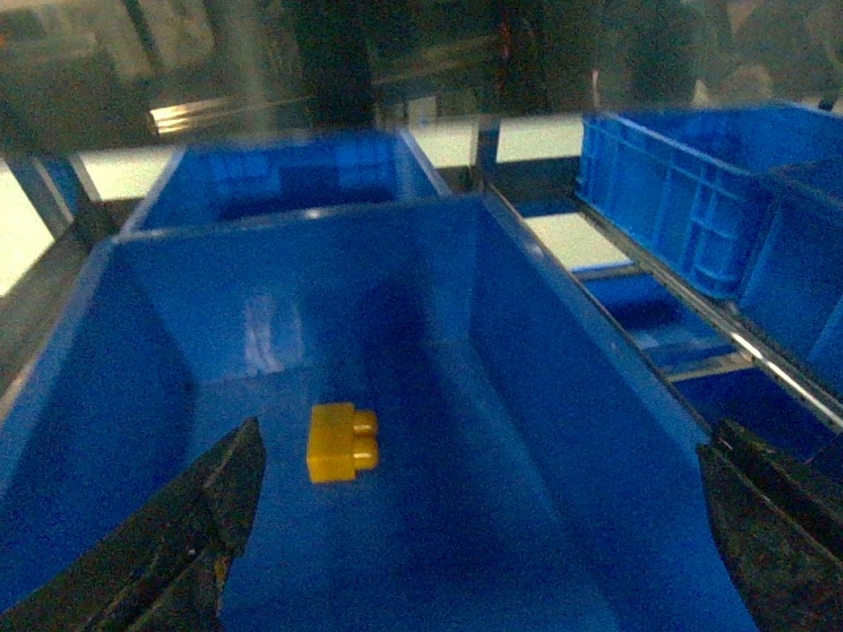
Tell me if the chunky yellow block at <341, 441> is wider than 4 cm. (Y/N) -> Y
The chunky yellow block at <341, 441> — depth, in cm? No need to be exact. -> around 47 cm
